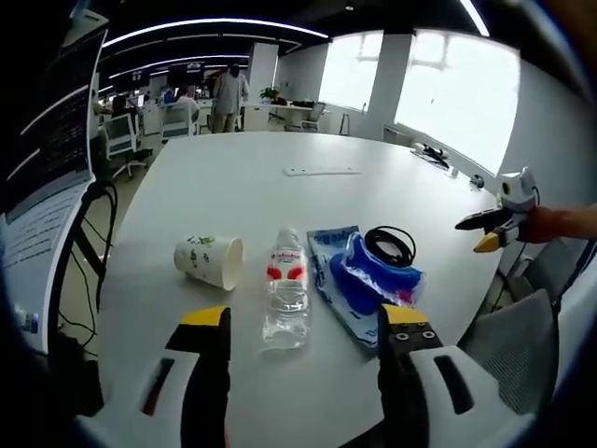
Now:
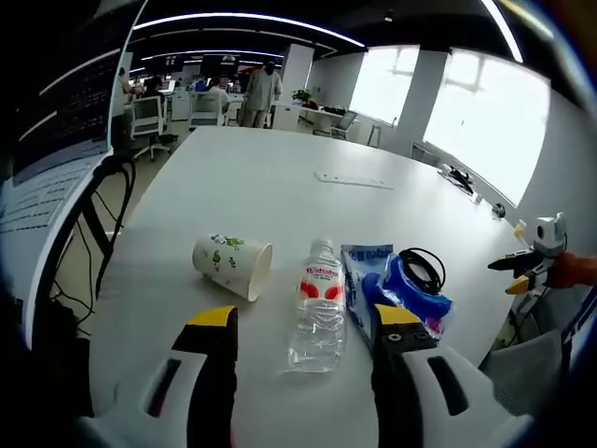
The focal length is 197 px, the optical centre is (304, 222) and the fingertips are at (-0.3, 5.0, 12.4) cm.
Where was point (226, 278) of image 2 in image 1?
[202, 273]
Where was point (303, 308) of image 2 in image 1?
[273, 291]
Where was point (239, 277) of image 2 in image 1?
[213, 270]
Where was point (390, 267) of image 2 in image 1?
[353, 245]
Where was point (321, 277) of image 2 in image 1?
[283, 261]
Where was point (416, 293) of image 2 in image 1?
[381, 267]
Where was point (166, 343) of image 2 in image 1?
[159, 342]
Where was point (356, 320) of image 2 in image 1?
[325, 298]
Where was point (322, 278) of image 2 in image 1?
[284, 262]
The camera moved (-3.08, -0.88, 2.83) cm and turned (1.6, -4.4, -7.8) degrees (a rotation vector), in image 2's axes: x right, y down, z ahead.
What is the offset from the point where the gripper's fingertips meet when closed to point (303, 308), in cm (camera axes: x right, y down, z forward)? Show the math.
In image 1: (273, 291)
Lens distortion: too large to triangulate
Estimated depth: about 18.1 cm
Right of the camera: about -0.1 cm
Down from the camera: about 8.4 cm
From the fingertips = (right, down, depth) - fingertips = (-0.1, 8.4, 18.1) - (-0.3, 5.0, 12.4) = (0.2, 3.4, 5.7) cm
Between the fingers? no
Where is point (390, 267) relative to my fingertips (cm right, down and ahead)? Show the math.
In image 1: (353, 245)
Lens distortion: too large to triangulate
Estimated depth: about 25.0 cm
Right of the camera: about 11.8 cm
Down from the camera: about 6.2 cm
From the fingertips = (right, down, depth) - fingertips = (11.8, 6.2, 25.0) - (-0.3, 5.0, 12.4) = (12.1, 1.2, 12.6) cm
Between the fingers? no
